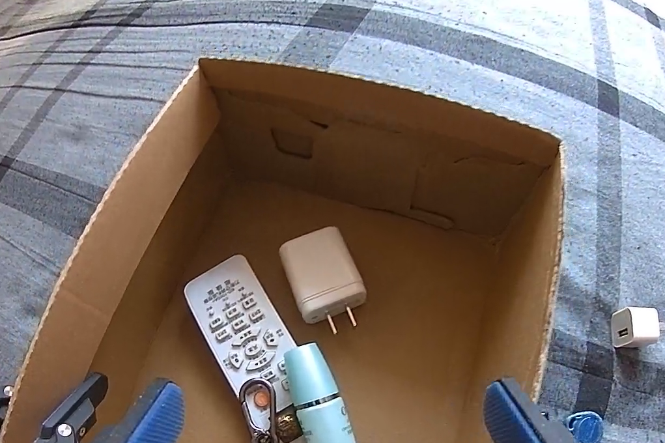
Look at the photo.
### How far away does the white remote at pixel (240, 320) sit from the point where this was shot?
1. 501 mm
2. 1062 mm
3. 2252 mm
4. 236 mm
4.

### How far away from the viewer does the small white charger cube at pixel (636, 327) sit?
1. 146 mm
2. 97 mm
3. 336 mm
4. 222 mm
4.

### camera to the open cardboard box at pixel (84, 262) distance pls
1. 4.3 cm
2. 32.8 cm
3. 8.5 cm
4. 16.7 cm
4.

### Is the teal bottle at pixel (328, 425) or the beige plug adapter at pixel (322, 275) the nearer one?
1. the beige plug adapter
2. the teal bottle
2.

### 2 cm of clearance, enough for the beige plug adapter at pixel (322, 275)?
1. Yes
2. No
2.

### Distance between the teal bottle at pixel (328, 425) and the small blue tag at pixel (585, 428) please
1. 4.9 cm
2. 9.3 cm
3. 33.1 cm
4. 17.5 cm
4.

